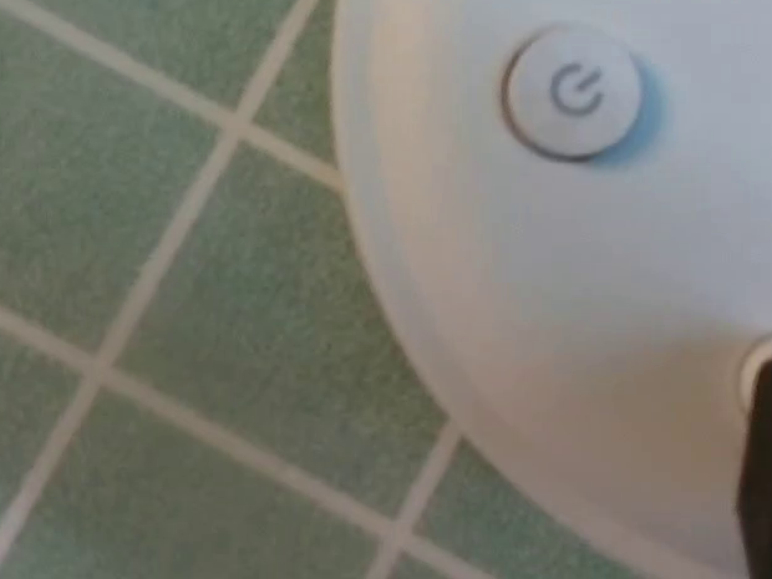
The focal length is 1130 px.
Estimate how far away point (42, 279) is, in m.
0.150
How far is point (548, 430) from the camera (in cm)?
12.4
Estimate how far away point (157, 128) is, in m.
0.151
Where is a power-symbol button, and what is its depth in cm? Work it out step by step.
Position in the image: (577, 91)
Opposite edges: (525, 142), (621, 45)
Size in pixels = sqrt((621 - 525)**2 + (142 - 45)**2) = 136 px
Real size ~ 1.4 cm
Distance = focal length * real size / size in pixels = 1130 * 1.4 / 136 = 11.6 cm
